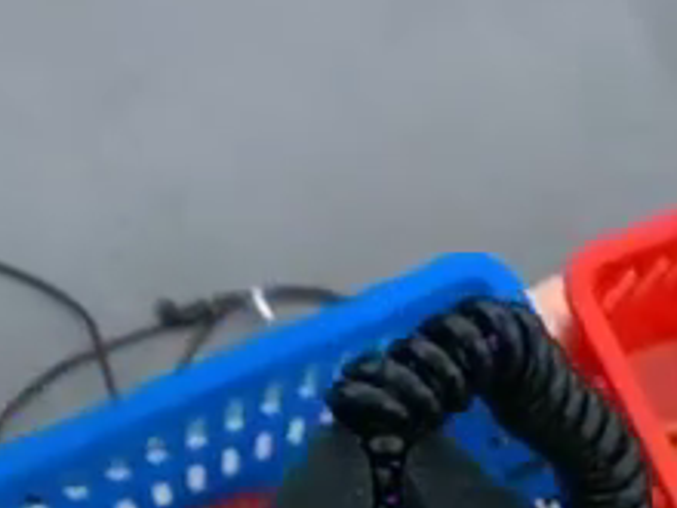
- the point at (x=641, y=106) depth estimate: 1486 millimeters.
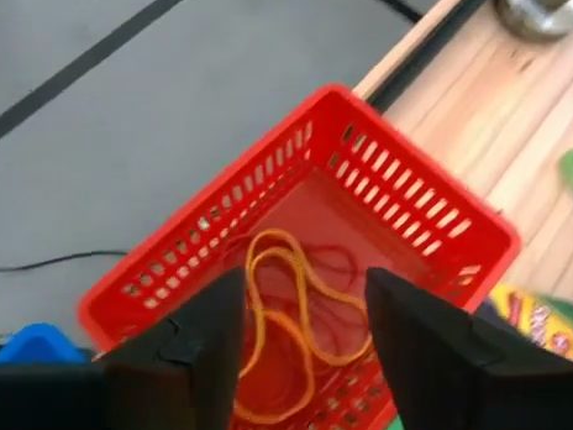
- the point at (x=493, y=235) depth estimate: 176 millimeters.
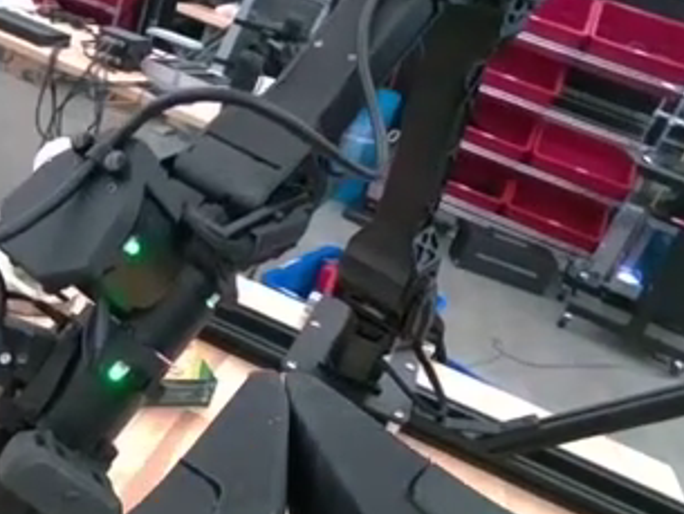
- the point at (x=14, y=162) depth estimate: 3092 millimeters.
